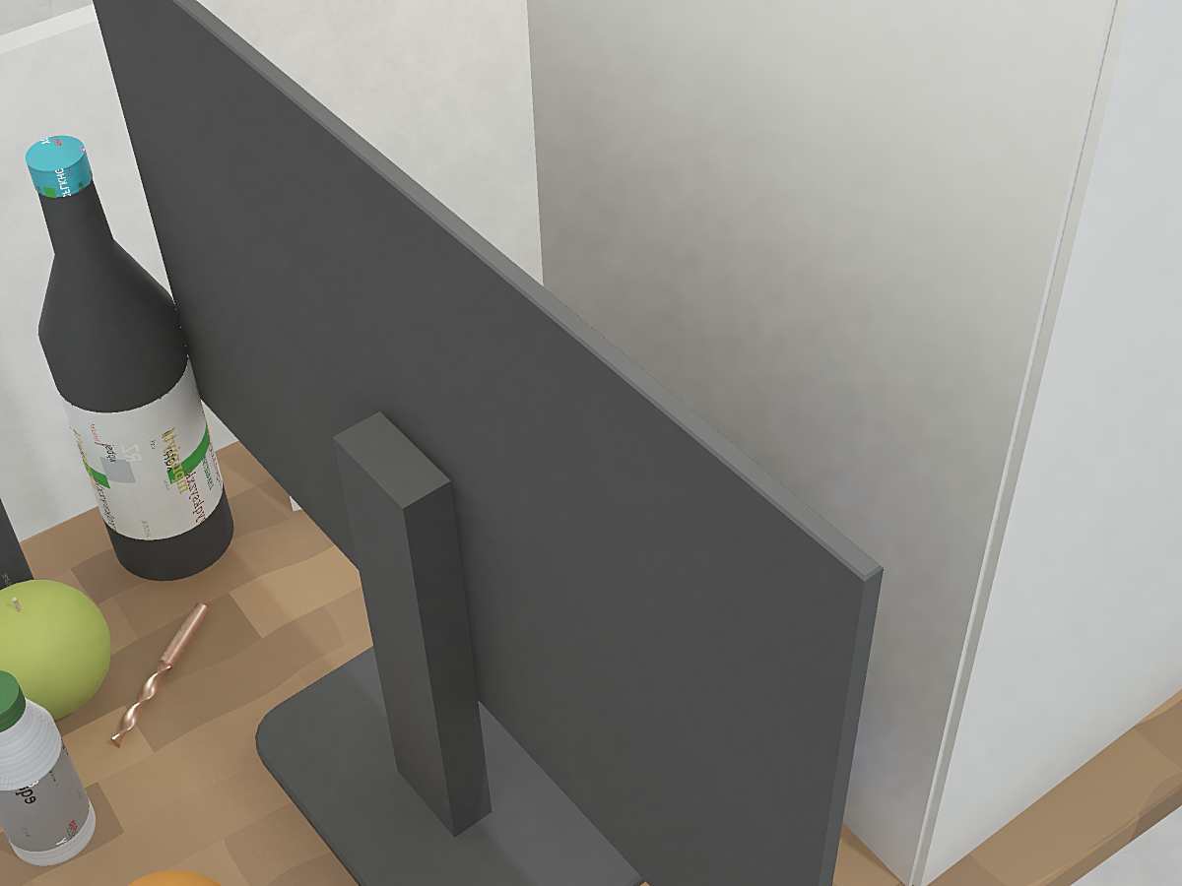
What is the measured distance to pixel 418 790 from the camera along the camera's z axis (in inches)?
36.46

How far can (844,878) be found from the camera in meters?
0.901

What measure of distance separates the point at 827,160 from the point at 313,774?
1.570 ft

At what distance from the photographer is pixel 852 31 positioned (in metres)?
0.611

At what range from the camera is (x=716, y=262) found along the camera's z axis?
2.500ft

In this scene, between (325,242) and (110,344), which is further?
(110,344)

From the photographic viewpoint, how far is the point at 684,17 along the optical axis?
27.32 inches

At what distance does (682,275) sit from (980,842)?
36.0 cm

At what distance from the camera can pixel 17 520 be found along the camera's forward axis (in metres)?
1.308

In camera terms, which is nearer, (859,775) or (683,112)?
(683,112)

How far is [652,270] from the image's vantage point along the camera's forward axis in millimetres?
814

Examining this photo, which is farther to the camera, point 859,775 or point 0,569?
point 0,569

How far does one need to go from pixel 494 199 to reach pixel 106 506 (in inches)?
19.65

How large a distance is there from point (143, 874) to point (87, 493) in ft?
1.605

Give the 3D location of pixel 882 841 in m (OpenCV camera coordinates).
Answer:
(0.155, 0.212, 0.896)

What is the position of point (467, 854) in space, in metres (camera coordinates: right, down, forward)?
(-0.066, 0.221, 0.905)

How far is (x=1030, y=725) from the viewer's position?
847 mm

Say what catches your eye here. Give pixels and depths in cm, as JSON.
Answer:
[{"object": "monitor", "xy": [492, 521], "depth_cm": 71.5}]
